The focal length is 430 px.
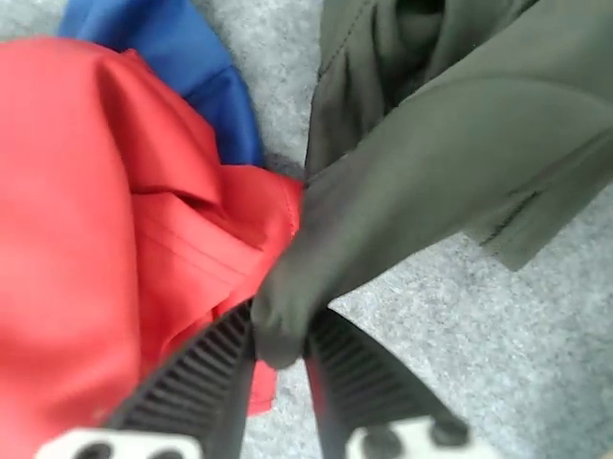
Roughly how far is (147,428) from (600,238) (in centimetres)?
18.9

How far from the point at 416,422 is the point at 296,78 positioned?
0.513 feet

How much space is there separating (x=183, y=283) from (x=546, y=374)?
0.168 metres

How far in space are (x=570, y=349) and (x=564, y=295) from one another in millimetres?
26

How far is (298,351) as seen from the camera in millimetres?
118

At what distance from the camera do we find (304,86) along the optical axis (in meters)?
0.194

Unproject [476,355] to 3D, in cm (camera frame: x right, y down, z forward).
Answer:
(8.1, 5.9, 20.4)

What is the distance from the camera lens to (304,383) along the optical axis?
0.739ft

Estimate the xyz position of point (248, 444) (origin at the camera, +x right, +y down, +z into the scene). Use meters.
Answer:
(-0.031, 0.119, 0.241)

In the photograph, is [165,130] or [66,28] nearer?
[165,130]

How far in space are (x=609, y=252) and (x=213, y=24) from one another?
7.87 inches

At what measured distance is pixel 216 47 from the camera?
0.618 ft

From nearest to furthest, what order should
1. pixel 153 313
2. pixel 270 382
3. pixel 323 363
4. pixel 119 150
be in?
pixel 323 363
pixel 119 150
pixel 153 313
pixel 270 382

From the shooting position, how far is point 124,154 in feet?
0.427

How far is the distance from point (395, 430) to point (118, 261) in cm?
8.3

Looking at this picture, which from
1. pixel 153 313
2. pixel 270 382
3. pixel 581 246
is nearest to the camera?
pixel 153 313

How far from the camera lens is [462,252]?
19.6 cm

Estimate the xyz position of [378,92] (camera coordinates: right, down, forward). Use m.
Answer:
(0.029, -0.055, 0.171)

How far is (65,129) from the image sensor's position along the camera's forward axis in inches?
4.25

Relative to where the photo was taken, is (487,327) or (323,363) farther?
(487,327)

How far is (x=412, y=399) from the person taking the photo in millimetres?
85

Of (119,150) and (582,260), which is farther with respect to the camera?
(582,260)

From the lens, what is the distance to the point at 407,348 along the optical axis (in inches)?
8.25
